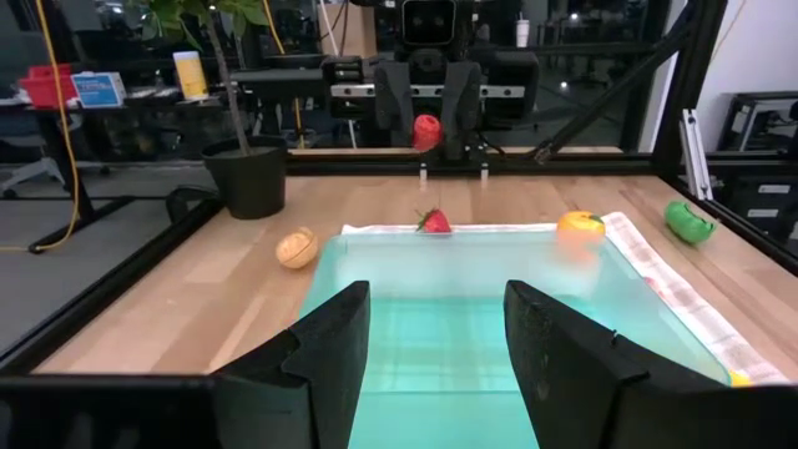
> Project the fingertip-to-cloth at pixel (705, 322) vector onto the approach axis: how long is it?
Looks like 20.3cm.
> Compared with the jaws, is the cloth at pixel (705, 322) on the left or the right?
Easy: right.
